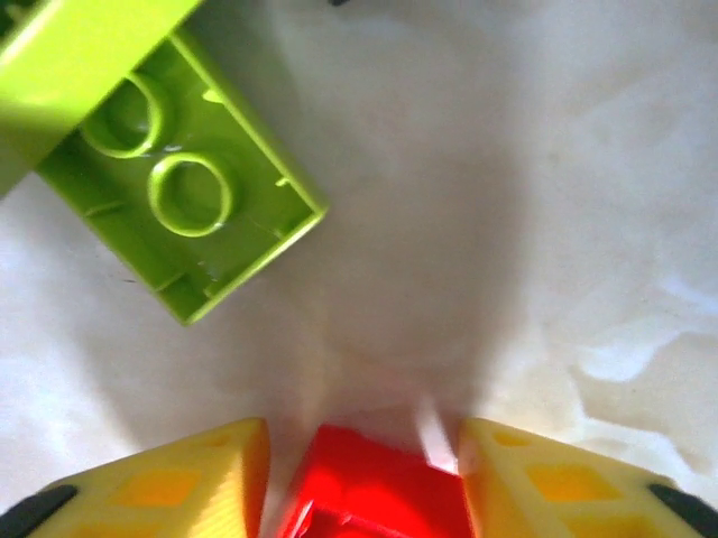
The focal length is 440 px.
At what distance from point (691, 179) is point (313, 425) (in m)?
0.084

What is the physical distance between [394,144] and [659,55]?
1.71 inches

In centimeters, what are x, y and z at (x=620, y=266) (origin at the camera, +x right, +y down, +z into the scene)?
(4.7, -0.1, 7.9)

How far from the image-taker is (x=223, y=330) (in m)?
0.089

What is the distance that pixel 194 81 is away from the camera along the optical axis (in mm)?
70

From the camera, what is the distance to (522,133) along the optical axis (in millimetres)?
74

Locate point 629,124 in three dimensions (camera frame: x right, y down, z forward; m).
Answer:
(0.045, -0.024, 0.072)

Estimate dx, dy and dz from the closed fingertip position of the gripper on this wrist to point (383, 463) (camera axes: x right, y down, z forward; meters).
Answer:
(0.004, 0.003, -0.004)

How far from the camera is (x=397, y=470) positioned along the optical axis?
0.089 metres

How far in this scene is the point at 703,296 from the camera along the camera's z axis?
79 millimetres

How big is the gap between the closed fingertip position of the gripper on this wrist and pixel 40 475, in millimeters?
79

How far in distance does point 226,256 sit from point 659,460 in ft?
0.315

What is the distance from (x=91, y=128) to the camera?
6.9cm

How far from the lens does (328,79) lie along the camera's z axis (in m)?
0.073

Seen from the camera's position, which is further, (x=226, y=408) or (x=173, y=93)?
(x=226, y=408)

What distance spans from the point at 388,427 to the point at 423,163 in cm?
5.5

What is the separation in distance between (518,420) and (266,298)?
57 millimetres

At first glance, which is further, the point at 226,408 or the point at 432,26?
the point at 226,408

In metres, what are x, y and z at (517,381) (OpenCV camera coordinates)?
(0.031, 0.021, 0.087)

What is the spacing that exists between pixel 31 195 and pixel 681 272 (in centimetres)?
12.2

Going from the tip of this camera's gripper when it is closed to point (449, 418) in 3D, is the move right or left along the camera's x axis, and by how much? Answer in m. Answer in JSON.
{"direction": "right", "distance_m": 0.018}

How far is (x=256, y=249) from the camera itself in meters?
0.078

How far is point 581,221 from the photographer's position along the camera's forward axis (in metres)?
0.077
